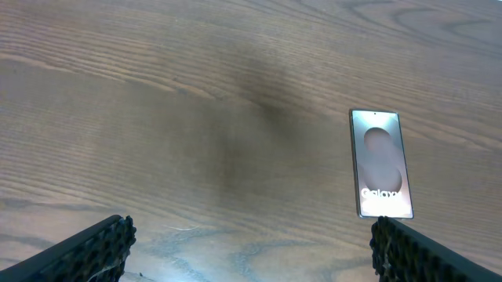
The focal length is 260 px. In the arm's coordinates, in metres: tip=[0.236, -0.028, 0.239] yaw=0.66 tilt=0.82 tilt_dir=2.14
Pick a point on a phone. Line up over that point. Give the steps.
Phone: at (380, 171)
Going straight down, the gripper lands at: (231, 236)
Error right in the picture ≈ 0.216 m
Error up in the picture ≈ 0.092 m
Picture right, in the arm's axes = (cos(yaw), sin(yaw)) = (cos(0.66), sin(0.66)) = (0.790, 0.613)
Picture up, in the arm's axes = (-sin(yaw), cos(yaw)) = (-0.613, 0.790)
Move = error right * picture right + error up * picture up = 0.216 * (0.790, 0.613) + 0.092 * (-0.613, 0.790) = (0.114, 0.205) m
New position = tip + move = (0.236, -0.028) + (0.114, 0.205) = (0.350, 0.177) m
Length of the move = sqrt(0.114^2 + 0.205^2) = 0.235 m
Lined up already (within 0.02 m)? 0.235 >= 0.02, so no
